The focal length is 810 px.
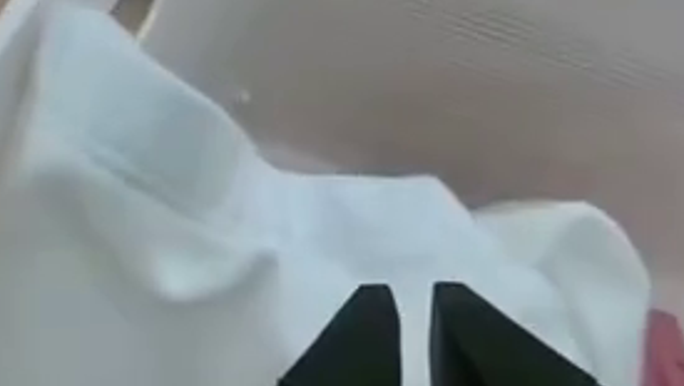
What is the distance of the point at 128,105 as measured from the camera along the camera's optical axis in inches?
5.45

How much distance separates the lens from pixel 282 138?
380mm

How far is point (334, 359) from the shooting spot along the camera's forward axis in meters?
0.081

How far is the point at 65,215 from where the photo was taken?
0.134 meters

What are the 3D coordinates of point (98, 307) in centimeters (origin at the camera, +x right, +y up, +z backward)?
(-4.2, -2.0, -13.8)

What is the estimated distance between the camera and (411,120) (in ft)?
1.176

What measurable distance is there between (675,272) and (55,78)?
1.105 feet

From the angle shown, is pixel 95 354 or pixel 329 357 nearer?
pixel 329 357

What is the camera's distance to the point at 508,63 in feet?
1.060

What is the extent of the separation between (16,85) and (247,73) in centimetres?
22.6

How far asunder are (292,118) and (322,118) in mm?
14

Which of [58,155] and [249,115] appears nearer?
[58,155]

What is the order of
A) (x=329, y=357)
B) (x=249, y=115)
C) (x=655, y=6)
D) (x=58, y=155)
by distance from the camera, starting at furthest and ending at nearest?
(x=249, y=115)
(x=655, y=6)
(x=58, y=155)
(x=329, y=357)

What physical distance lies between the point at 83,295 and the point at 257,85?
0.766 ft

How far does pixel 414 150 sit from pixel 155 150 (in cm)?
24.0

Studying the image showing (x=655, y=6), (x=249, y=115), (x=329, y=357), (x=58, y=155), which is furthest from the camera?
(x=249, y=115)

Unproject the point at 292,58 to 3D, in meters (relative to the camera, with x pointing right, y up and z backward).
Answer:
(-0.022, 0.058, -0.347)

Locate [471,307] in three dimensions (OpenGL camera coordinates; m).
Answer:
(0.015, -0.013, -0.096)

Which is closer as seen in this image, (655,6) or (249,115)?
(655,6)

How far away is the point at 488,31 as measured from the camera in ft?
1.031

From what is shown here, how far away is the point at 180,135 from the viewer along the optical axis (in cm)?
14.3

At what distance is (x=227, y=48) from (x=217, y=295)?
20.7 centimetres

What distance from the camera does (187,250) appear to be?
0.464ft
